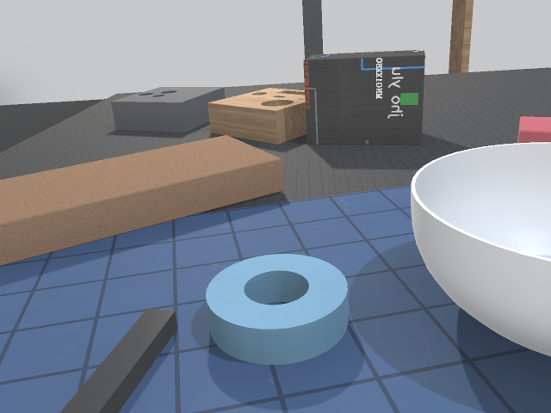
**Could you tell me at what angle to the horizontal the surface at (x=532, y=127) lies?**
About 2°.

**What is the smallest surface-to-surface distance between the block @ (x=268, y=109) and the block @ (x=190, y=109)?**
About 3.7 cm.

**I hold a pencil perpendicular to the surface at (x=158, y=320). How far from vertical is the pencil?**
About 0°.

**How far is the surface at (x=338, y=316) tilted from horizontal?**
About 90°.

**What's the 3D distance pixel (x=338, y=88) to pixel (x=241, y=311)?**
About 35.5 cm.

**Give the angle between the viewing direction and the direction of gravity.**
About 68°.

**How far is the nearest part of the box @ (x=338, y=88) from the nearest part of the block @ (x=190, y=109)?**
About 17.1 cm.

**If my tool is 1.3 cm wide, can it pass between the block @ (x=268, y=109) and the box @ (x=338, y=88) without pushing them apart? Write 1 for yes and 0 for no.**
0

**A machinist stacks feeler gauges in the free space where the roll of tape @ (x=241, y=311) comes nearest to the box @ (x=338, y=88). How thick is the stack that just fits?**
About 29.5 cm.

